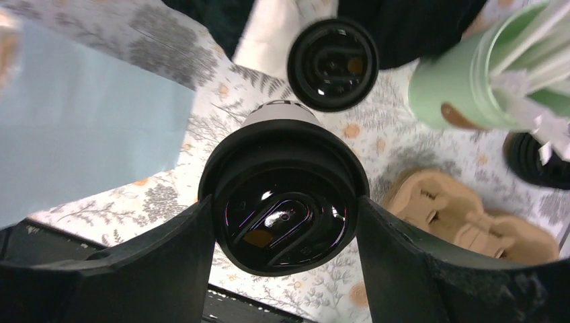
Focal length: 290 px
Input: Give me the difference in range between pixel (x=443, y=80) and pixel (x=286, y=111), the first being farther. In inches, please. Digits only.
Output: 5.8
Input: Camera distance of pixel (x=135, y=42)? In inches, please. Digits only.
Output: 15.3
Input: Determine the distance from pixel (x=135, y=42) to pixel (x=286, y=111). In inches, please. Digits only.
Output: 13.1
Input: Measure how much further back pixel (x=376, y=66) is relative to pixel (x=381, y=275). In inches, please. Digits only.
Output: 6.6
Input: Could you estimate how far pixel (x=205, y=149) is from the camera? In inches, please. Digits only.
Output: 16.0
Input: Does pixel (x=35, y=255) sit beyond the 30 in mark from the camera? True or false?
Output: False
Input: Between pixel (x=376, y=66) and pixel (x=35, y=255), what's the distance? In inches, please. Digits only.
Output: 20.7
